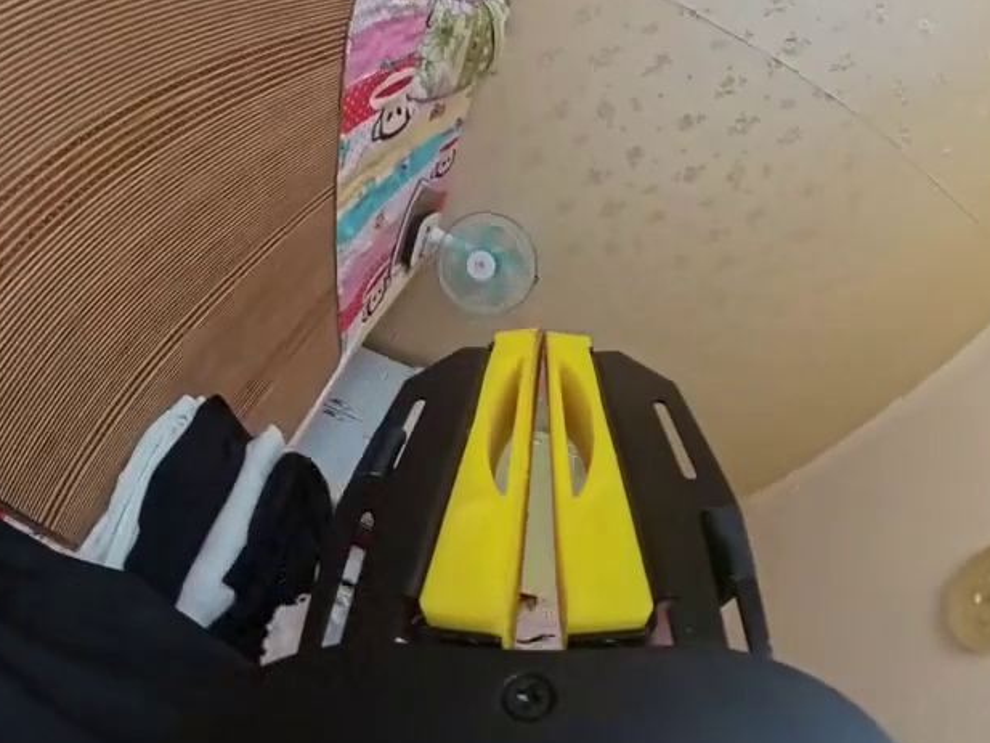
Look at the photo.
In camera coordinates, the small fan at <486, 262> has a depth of 54.2 in.
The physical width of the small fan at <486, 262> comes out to 12.3 in.
